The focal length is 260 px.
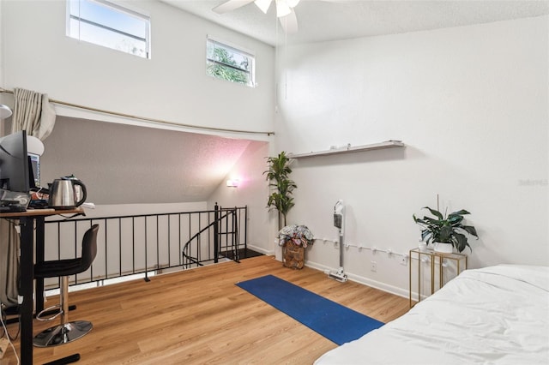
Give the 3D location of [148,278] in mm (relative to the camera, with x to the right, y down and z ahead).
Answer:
(-1865, 1432, 3904)

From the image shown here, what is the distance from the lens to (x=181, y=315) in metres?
2.82

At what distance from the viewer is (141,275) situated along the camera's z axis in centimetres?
585

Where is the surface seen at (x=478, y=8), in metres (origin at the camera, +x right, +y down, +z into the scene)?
(1.96, -1.67, 2.54)

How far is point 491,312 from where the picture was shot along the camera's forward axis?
1558 mm

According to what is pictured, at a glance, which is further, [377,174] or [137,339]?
[377,174]

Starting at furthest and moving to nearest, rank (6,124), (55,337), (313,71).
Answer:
(313,71) → (6,124) → (55,337)

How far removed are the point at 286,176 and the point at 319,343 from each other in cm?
300

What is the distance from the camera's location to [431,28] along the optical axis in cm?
309

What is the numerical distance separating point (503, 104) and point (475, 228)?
1.28 metres

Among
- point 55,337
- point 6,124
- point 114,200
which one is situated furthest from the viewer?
point 114,200

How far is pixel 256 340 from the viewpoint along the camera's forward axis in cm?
239

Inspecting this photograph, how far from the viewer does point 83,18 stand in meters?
3.42

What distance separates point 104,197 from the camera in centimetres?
510

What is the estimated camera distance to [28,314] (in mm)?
1853

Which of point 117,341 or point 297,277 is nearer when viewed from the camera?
point 117,341

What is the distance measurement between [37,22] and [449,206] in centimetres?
519

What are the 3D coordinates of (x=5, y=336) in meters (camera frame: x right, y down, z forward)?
(-2.44, 1.39, 2.38)

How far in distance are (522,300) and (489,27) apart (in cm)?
264

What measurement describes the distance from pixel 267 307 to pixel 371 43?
12.3ft

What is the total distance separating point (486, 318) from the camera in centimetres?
148

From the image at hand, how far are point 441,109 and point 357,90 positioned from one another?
1184mm

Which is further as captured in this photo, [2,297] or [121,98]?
[121,98]
